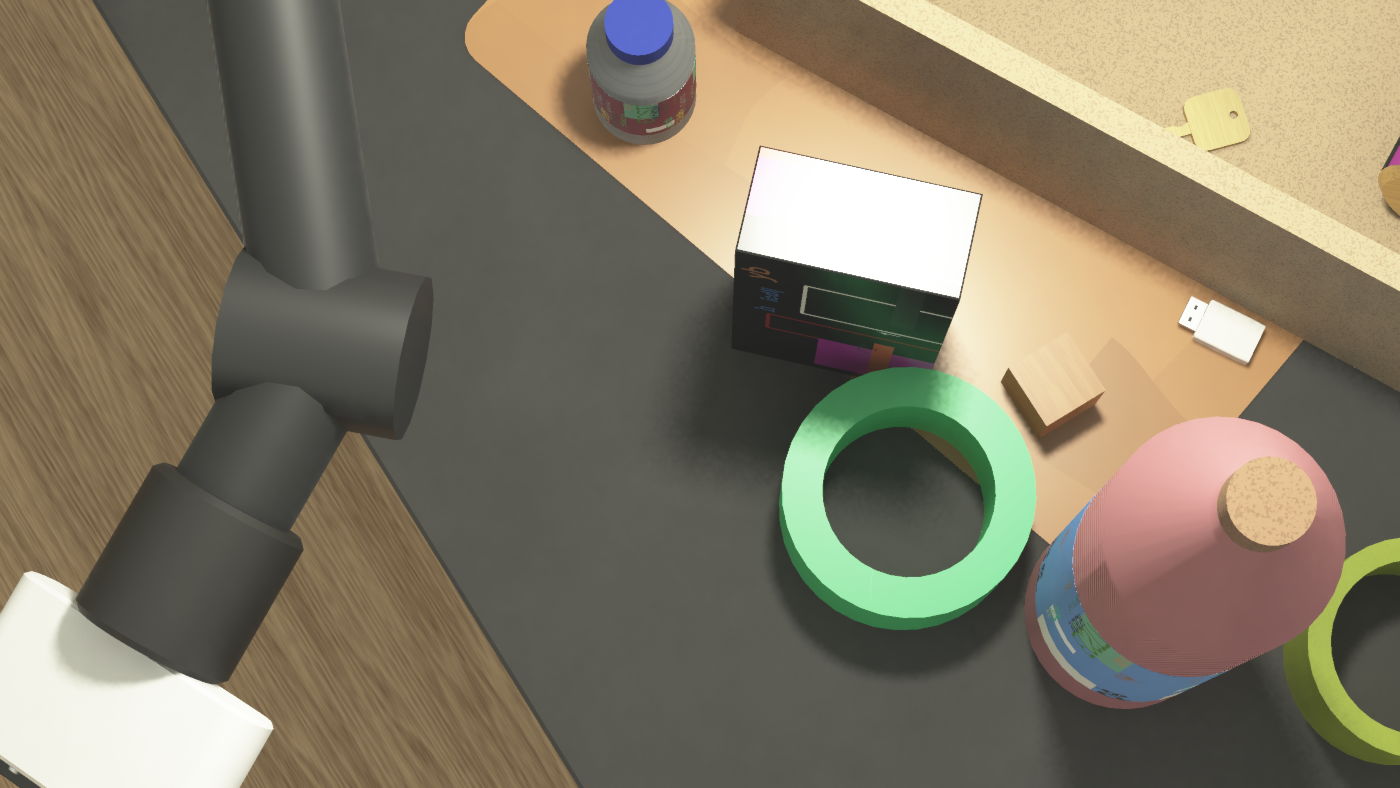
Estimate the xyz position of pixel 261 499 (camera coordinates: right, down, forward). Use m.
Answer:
(-0.164, 0.039, 0.940)

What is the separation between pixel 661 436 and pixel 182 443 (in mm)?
874

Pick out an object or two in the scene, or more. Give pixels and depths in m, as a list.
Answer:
- plug (1222, 329): 1.157 m

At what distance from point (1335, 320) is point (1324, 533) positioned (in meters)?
0.255

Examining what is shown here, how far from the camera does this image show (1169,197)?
3.571ft

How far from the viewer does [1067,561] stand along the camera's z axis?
1.002m

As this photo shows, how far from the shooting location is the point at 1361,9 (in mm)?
1193

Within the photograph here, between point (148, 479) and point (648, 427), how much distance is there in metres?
0.281

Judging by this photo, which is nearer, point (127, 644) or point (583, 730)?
point (127, 644)

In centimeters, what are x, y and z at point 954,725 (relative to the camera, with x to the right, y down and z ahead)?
(11.4, 14.9, 112.9)

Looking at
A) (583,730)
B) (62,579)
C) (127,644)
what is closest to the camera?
(127,644)

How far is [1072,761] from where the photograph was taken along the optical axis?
44.33 inches

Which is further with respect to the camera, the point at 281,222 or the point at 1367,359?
the point at 1367,359

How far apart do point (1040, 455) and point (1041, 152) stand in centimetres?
13.9

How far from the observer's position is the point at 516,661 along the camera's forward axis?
1.136 m

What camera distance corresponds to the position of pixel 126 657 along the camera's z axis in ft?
3.090

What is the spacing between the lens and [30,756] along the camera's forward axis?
3.100ft

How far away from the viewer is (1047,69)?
1.065m
